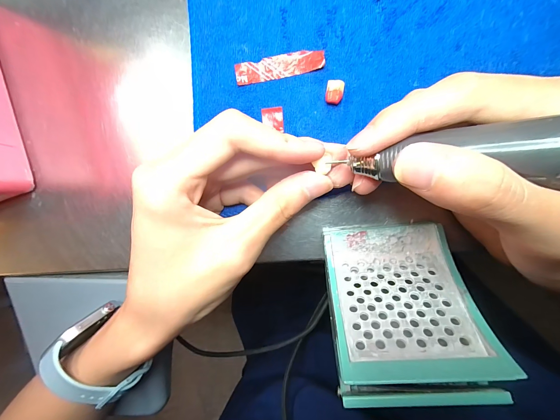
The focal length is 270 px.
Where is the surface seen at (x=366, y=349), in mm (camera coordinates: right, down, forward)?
(44, 71, 136)

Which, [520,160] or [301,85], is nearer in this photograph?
[520,160]

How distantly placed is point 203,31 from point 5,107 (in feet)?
0.531

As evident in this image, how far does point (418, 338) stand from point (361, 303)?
0.032m

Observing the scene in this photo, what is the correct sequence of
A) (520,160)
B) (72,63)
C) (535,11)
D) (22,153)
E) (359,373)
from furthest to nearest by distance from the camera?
1. (72,63)
2. (22,153)
3. (535,11)
4. (359,373)
5. (520,160)

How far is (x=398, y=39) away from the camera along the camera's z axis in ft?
0.551

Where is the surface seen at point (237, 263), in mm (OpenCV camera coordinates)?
(-21, 26, 131)

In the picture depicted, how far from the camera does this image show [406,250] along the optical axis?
6.69 inches

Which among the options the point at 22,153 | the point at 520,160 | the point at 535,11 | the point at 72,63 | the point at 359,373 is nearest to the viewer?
the point at 520,160

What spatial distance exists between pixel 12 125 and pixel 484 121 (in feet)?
0.988

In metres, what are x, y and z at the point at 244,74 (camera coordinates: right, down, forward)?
(-0.024, -0.092, 0.181)

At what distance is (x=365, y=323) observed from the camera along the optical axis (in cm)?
14.5

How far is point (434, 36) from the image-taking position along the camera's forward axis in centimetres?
16.5

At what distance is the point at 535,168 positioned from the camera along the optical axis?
8.9 centimetres

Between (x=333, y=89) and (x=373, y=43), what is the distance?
0.134 ft

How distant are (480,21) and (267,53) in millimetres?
131

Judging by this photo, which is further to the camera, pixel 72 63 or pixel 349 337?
pixel 72 63

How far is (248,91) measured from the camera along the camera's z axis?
182 mm

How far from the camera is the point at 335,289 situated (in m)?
0.159

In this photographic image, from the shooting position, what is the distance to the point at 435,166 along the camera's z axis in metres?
0.093

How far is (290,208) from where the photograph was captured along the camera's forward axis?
5.53 inches

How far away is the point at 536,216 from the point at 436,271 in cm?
8.2
